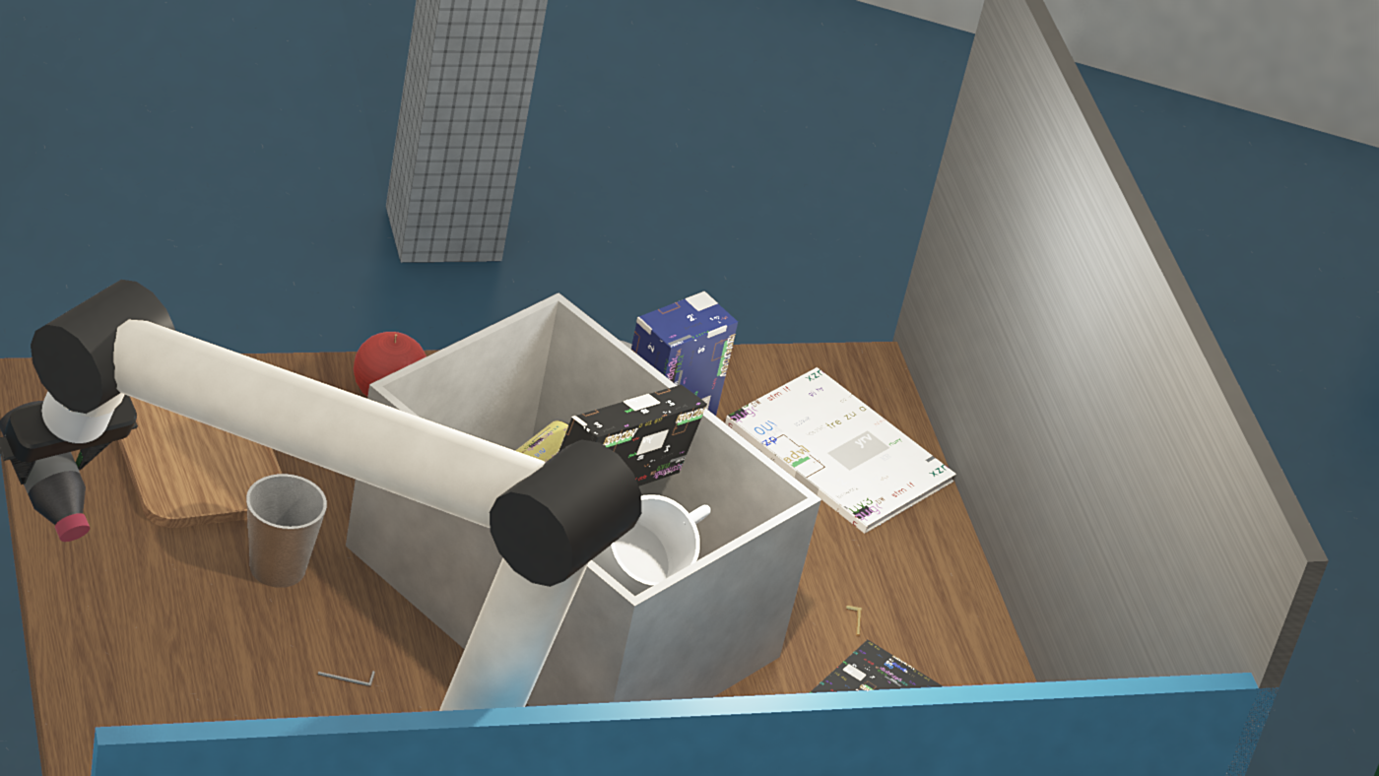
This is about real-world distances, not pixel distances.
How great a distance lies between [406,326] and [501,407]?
1.361m

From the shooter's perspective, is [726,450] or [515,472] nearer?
[515,472]

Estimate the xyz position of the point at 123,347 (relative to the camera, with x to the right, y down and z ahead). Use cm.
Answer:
(-49.7, -3.6, 316.7)

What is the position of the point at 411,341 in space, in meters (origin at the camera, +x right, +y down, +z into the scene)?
(-0.298, -0.050, 3.865)

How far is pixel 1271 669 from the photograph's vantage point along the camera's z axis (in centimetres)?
320.6

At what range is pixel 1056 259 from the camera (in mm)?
3655

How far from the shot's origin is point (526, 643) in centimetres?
305.8

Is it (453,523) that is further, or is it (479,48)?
(479,48)

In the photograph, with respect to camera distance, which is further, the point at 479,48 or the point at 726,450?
the point at 479,48

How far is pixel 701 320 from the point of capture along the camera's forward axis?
3822 millimetres

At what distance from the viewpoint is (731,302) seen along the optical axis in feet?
17.281

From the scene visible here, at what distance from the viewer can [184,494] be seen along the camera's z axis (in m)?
3.721

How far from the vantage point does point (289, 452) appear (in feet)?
10.179

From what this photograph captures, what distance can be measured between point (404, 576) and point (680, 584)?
35.4cm

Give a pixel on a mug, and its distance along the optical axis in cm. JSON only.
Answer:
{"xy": [654, 545], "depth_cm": 355.2}

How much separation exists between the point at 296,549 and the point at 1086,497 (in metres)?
0.790

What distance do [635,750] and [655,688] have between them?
441 millimetres

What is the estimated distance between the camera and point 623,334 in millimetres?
5169

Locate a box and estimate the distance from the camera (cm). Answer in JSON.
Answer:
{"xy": [644, 430], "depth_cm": 354.2}
